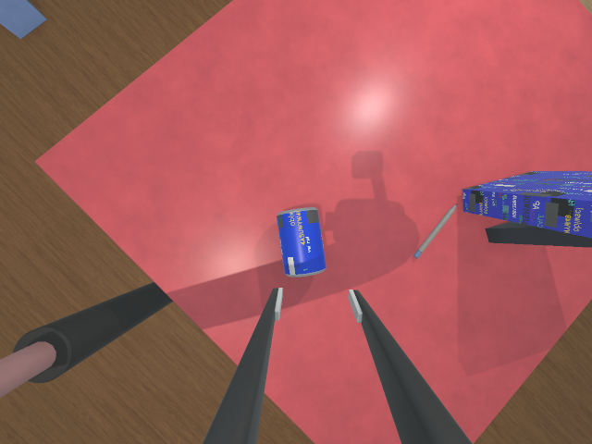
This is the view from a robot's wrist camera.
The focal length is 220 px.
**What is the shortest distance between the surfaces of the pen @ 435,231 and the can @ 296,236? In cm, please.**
18.7

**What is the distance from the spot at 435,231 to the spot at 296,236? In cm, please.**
29.0

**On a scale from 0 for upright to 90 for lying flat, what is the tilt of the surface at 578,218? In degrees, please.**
0

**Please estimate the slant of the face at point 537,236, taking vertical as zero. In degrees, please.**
0

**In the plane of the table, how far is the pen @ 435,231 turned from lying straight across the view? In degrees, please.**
49

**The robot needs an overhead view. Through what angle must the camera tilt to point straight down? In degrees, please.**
5

